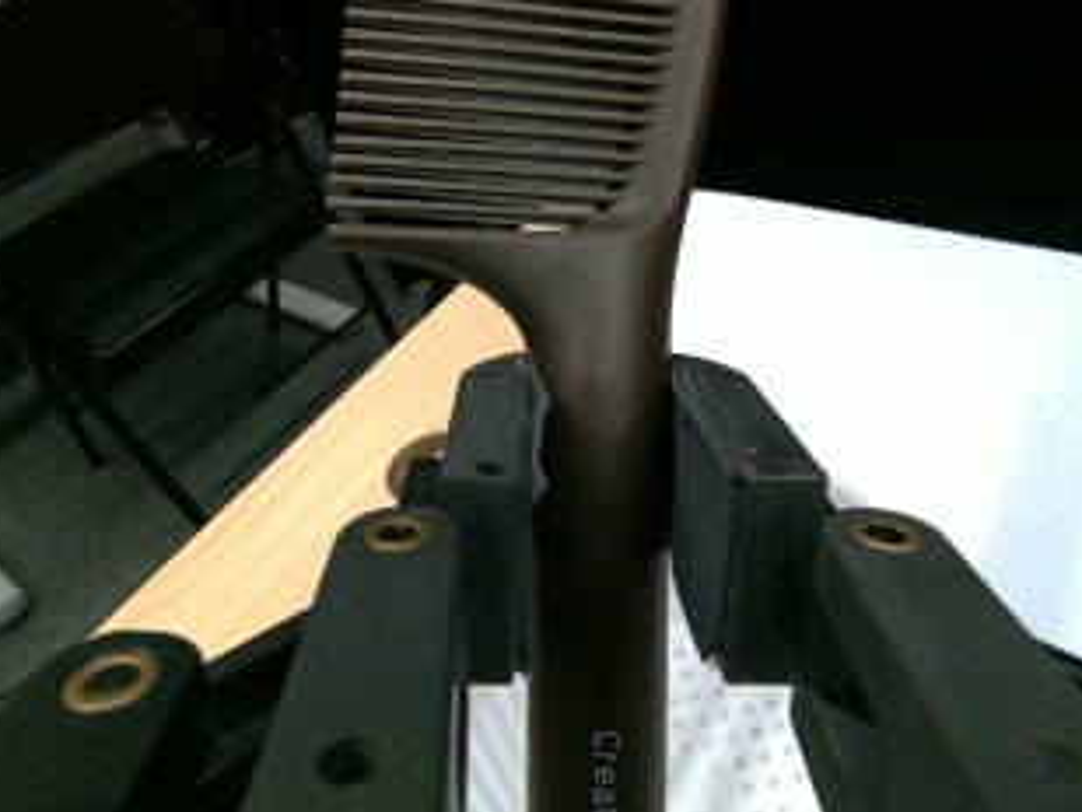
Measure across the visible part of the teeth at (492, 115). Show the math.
Physical size: about 4.1 cm
Edge pixels: (341, 115), (653, 115)
Size in pixels = 653 - 341 = 312 px
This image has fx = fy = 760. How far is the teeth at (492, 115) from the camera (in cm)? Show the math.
Depth = focal length * physical size / size in pixels = 760 * 4.1 / 312 = 10.0 cm
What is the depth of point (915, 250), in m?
0.413
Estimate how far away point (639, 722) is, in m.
0.100
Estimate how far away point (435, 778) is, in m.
0.049
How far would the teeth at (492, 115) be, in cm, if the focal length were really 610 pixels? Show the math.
Depth = focal length * physical size / size in pixels = 610 * 4.1 / 312 = 8.0 cm
